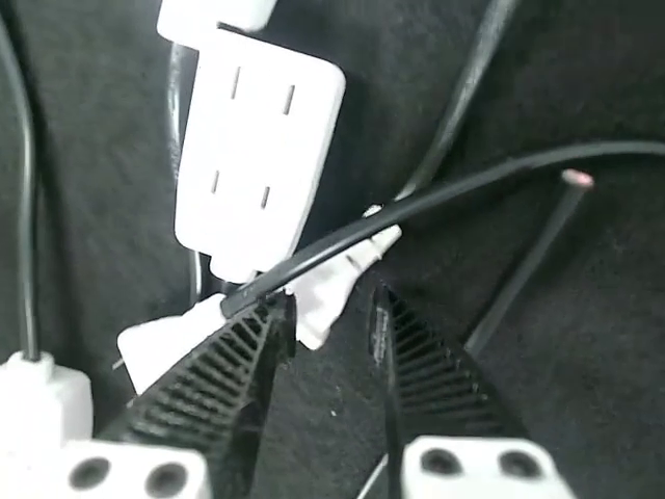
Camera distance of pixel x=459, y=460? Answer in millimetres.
76 millimetres
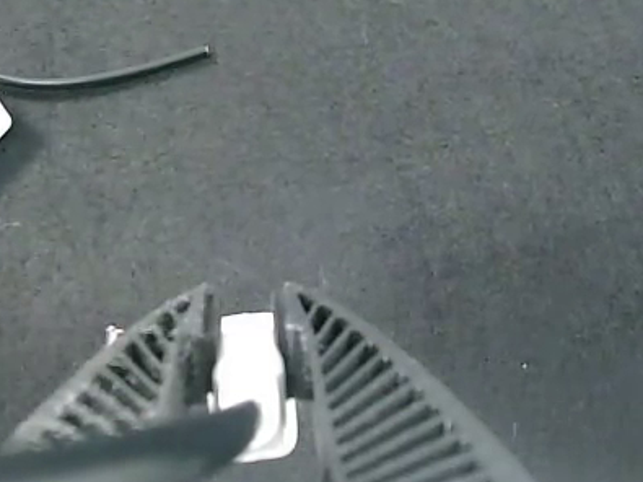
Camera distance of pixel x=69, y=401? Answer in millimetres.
103 millimetres
